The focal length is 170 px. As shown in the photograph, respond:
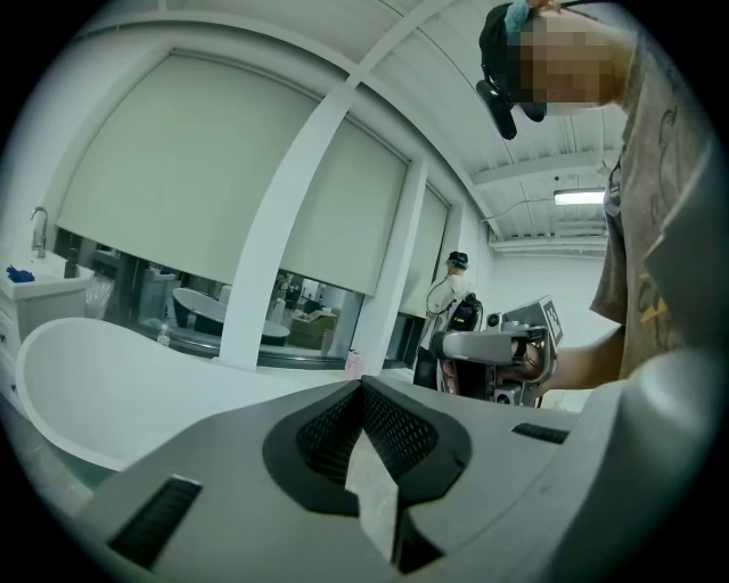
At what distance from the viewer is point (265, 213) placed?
758 mm

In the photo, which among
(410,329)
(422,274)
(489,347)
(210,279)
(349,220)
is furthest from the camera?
(410,329)

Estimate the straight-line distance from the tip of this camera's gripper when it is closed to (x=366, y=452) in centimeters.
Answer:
85.7

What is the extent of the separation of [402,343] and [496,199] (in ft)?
7.15

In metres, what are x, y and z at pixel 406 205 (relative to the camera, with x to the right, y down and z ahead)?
(0.354, -0.730, 1.326)

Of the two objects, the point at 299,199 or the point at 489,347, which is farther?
the point at 299,199

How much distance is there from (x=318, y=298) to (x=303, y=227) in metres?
0.54

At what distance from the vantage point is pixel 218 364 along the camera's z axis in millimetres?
650

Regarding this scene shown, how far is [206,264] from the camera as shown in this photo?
70.9cm

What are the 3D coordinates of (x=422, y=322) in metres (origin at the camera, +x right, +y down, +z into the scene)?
(0.633, 0.330, 1.799)

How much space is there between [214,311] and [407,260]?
1411mm

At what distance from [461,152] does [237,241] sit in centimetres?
207.8

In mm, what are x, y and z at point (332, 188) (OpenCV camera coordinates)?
(-215, -709, 1053)

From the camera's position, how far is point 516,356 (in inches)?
4.72

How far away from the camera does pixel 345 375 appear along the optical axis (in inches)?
47.43

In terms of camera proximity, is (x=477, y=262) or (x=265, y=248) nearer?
(x=265, y=248)

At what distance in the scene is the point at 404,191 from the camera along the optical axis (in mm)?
1365

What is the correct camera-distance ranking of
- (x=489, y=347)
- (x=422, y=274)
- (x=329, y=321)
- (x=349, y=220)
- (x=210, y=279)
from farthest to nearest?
(x=422, y=274) > (x=329, y=321) > (x=349, y=220) > (x=210, y=279) > (x=489, y=347)

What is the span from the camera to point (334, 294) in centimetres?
135.6

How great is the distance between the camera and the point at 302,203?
0.97 metres

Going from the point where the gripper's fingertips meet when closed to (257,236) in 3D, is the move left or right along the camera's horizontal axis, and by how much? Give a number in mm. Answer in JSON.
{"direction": "left", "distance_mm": 532}

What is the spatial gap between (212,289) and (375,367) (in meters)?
1.24

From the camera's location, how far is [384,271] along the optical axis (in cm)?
133.5

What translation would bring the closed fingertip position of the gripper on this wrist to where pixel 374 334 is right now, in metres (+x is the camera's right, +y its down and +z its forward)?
(0.070, 0.260, 1.157)

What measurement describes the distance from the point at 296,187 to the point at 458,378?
1058 mm

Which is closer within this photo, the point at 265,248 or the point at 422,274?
the point at 265,248

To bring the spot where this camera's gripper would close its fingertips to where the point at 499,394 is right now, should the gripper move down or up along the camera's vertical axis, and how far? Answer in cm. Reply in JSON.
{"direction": "down", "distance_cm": 6.1}
